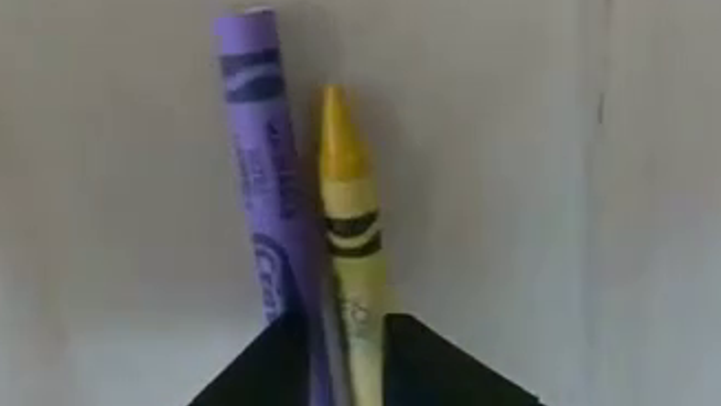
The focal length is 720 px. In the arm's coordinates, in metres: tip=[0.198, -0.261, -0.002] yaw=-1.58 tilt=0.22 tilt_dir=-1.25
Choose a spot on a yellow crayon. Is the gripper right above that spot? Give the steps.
Yellow crayon: at (347, 179)
Where the gripper would land: (342, 338)
Gap right in the picture ≈ 0.000 m
Gap up in the picture ≈ 0.027 m
Picture right, in the arm's axes = (cos(yaw), sin(yaw)) = (cos(-1.58), sin(-1.58)) = (-0.009, -1.000)
Picture up, in the arm's axes = (-sin(yaw), cos(yaw)) = (1.000, -0.009)
Move = gap right × picture right + gap up × picture up = 0.000 × (-0.009, -1.000) + 0.027 × (1.000, -0.009) = (0.027, 0.000) m
New position = tip + move = (0.198, -0.261) + (0.027, 0.000) = (0.225, -0.261) m
Distance to move = √(0.027² + 0.000²) = 0.027 m
Lined up (within 0.02 m)? 0.027 ≥ 0.02, so no
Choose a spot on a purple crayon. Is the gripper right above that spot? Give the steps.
Purple crayon: at (283, 217)
Where the gripper would land: (342, 338)
Gap right in the picture ≈ -0.010 m
Gap up in the picture ≈ 0.022 m
Picture right, in the arm's axes = (cos(yaw), sin(yaw)) = (cos(-1.58), sin(-1.58)) = (-0.009, -1.000)
Picture up, in the arm's axes = (-sin(yaw), cos(yaw)) = (1.000, -0.009)
Move = gap right × picture right + gap up × picture up = -0.010 × (-0.009, -1.000) + 0.022 × (1.000, -0.009) = (0.022, 0.010) m
New position = tip + move = (0.198, -0.261) + (0.022, 0.010) = (0.220, -0.251) m
Distance to move = √(0.022² + 0.010²) = 0.024 m
Lined up (within 0.02 m)? 0.024 ≥ 0.02, so no
